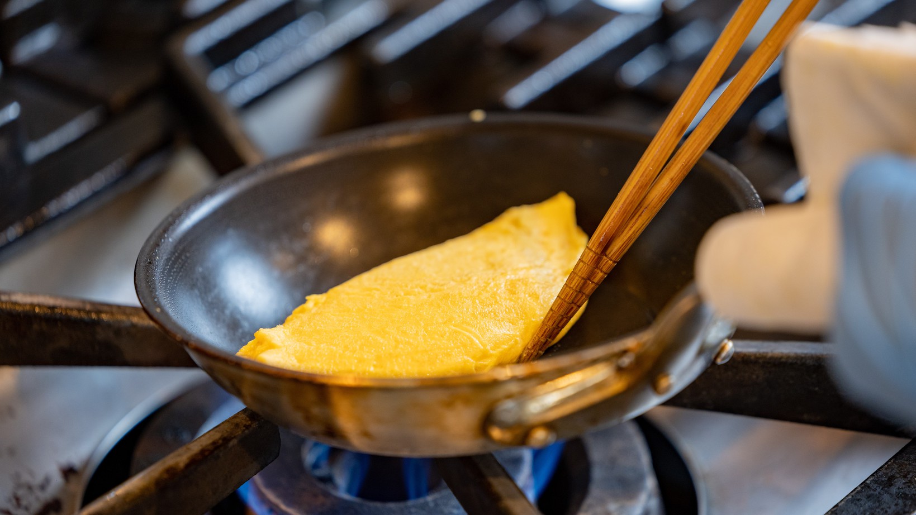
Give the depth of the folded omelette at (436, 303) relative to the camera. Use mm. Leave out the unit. 396
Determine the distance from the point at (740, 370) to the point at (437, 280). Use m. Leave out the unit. 0.10
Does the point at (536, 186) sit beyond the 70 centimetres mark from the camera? nope
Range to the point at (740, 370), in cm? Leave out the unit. 39
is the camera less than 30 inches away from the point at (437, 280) yep
